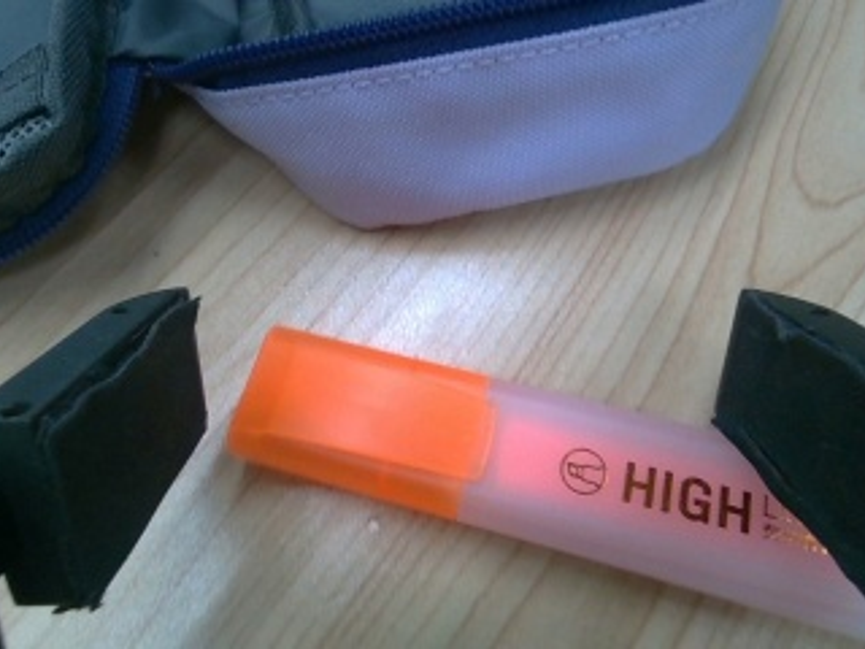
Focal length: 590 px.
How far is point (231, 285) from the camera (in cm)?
12.0
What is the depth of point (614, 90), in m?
0.10
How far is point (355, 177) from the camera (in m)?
0.11
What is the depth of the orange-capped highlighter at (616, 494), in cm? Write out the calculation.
True size ~ 2.3 cm
Edges: (598, 559), (639, 417)
Size in pixels = sqrt((639 - 598)**2 + (559 - 417)**2) = 148 px
Depth = focal length * true size / size in pixels = 590 * 2.3 / 148 = 9.2 cm
